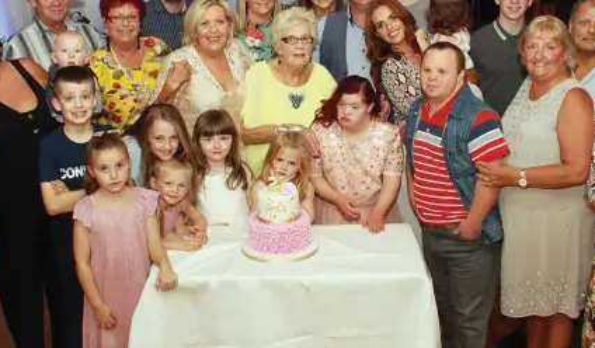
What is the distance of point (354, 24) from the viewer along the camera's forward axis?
11.2 ft

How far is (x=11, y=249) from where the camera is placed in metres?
2.91

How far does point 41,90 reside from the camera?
283 centimetres

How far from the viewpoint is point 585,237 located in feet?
8.67

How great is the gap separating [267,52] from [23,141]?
3.69 ft

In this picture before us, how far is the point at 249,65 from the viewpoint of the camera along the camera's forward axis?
3158 mm

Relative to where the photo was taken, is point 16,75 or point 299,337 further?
point 16,75

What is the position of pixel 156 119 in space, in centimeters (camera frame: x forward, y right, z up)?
(264, -50, 19)

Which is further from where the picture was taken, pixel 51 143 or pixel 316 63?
pixel 316 63

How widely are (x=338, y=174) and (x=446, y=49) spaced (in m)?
0.63

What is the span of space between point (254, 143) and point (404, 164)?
61cm

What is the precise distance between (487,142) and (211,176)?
99 cm

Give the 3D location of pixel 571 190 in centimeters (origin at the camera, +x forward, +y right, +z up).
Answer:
(258, 96, -6)

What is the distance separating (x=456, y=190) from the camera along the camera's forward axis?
8.41ft

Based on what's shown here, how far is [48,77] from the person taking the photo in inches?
113

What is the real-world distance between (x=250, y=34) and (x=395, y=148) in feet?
3.19

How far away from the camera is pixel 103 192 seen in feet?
8.24

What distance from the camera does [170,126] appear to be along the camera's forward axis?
2.64 m

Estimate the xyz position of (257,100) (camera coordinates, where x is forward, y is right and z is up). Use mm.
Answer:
(2967, -161, 296)

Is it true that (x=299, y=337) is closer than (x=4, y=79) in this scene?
Yes

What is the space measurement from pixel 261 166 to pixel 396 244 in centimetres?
69
